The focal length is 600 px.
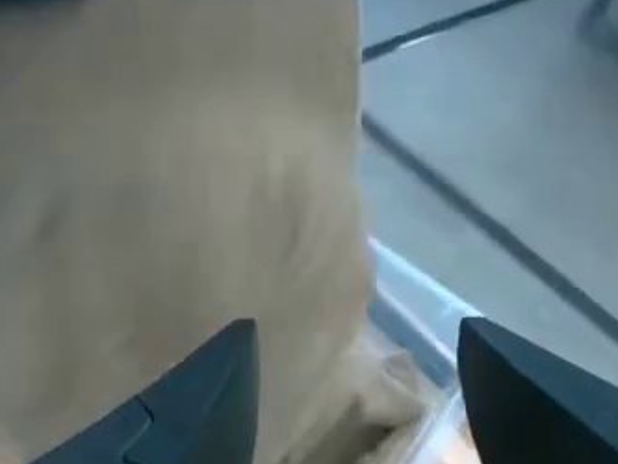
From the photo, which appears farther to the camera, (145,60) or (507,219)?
(507,219)

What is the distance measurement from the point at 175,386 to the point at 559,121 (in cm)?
265.6

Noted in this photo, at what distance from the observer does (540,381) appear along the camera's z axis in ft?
0.254

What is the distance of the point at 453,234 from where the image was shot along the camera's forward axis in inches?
77.41

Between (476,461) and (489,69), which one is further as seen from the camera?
(489,69)

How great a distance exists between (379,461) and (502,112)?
221.6 cm

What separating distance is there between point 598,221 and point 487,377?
89.01 inches

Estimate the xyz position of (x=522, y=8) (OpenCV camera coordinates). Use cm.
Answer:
(106.8, -111.8, 304.4)

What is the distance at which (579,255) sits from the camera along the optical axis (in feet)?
6.547

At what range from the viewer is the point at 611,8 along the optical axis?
3173 millimetres

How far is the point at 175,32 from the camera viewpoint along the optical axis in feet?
0.591

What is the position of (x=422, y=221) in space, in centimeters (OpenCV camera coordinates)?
(36.9, -3.2, 198.1)

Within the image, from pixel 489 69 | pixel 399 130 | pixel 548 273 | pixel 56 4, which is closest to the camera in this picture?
pixel 56 4

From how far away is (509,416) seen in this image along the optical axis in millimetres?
84

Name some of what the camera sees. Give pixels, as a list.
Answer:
- tan hat (151, 195)

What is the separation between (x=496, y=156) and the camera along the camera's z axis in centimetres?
225.8

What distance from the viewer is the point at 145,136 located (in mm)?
189

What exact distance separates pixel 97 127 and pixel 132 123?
0.010 metres
